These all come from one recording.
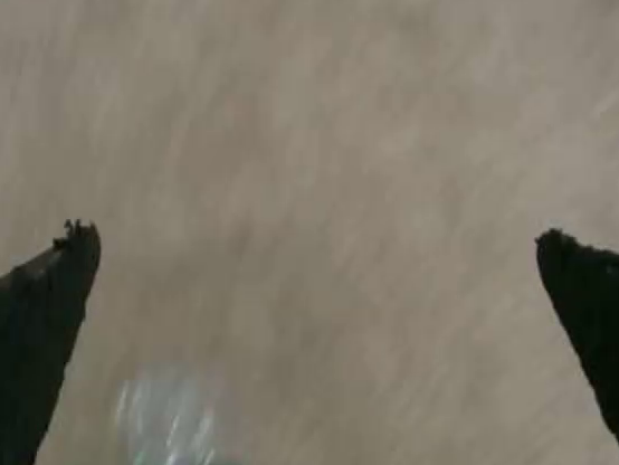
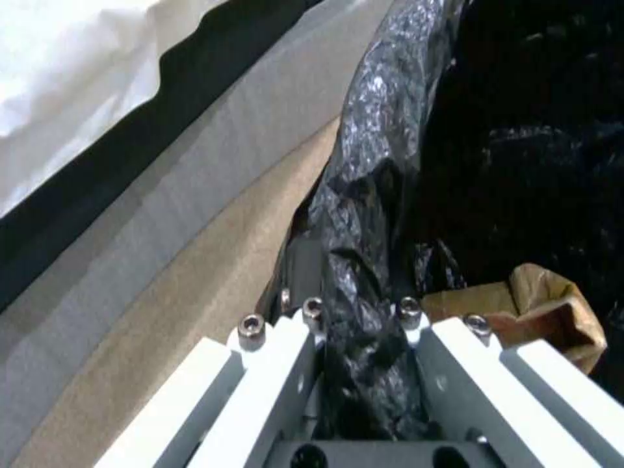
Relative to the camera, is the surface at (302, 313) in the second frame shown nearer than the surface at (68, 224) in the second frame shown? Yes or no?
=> yes
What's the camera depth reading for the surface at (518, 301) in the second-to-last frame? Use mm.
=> 427 mm
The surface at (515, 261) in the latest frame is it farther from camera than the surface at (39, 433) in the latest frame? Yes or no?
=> no
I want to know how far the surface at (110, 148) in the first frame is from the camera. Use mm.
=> 332 mm
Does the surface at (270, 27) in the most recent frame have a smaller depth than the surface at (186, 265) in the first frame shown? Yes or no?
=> no
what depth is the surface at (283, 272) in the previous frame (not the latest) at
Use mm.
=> 350 mm
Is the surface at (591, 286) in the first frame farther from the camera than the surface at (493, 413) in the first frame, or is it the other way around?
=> the surface at (493, 413) in the first frame
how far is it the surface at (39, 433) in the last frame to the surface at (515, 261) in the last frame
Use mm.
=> 584 mm
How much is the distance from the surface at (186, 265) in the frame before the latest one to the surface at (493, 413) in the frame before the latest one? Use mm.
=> 221 mm
